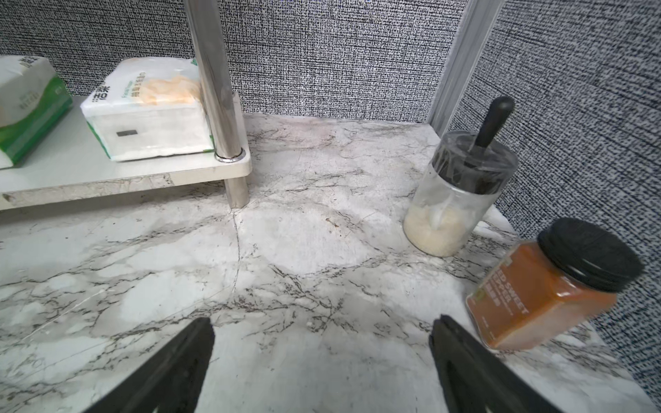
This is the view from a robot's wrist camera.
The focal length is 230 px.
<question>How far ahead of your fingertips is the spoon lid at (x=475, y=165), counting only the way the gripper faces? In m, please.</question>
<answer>I'd say 0.115 m.</answer>
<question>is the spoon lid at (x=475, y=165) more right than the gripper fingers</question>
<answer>yes</answer>
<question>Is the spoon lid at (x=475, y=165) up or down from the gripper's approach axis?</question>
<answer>The gripper should go up.</answer>
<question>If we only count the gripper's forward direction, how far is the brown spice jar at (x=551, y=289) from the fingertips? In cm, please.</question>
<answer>About 4.0 cm.</answer>
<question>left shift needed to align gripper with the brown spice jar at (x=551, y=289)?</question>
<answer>no</answer>
